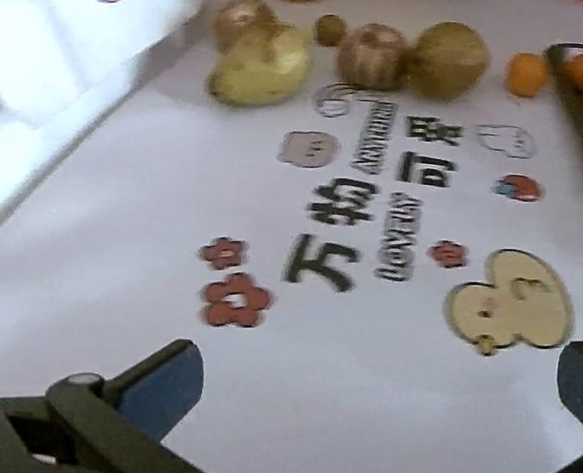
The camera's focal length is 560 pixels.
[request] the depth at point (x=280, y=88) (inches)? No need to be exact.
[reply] About 14 inches
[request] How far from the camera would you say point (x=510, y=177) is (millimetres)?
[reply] About 317 millimetres
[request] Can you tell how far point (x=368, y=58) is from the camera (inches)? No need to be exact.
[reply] About 14 inches
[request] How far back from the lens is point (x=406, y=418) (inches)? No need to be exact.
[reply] About 8 inches
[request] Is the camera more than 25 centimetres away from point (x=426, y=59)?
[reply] Yes
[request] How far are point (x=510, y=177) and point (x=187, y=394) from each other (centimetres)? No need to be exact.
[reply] About 26 centimetres
